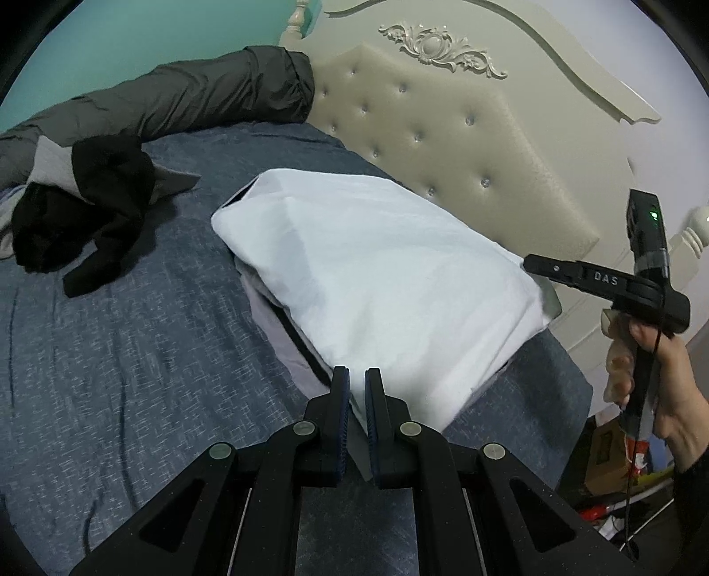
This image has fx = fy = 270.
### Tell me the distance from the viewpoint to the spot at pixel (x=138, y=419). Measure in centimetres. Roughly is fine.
19cm

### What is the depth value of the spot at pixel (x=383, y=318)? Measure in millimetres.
156mm

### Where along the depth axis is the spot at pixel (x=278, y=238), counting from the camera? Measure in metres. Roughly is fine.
0.23m

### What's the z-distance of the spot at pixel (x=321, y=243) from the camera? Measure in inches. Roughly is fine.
9in

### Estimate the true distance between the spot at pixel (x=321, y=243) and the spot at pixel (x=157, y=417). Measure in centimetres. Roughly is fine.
24cm

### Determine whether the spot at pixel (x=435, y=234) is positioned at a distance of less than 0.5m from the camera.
yes

